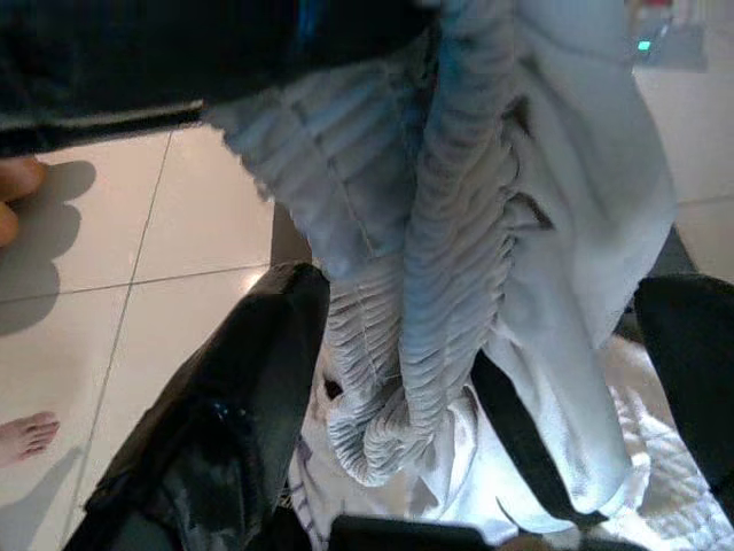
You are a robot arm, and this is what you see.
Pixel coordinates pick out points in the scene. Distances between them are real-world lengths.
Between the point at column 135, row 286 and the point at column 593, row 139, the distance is 108.6 centimeters.
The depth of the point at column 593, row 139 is 10.5 centimeters.
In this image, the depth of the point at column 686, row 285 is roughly 9.1 centimeters.
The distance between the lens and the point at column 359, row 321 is 11.7 centimeters.
